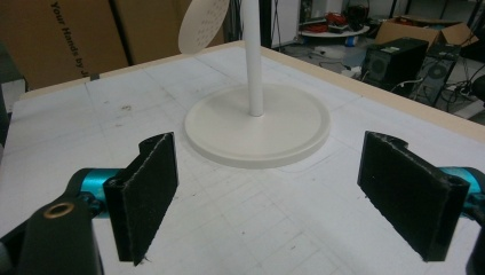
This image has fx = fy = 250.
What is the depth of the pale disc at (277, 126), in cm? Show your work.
Physical size ≈ 19.6 cm
Edges: (184, 126), (330, 126)
Size in pixels = 330 - 184 = 146 px
Distance = focal length · physical size / size in pixels = 250 · 19.6 / 146 = 33.6 cm
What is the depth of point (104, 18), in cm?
161.4
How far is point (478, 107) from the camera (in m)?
1.439
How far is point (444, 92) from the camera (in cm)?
186.5
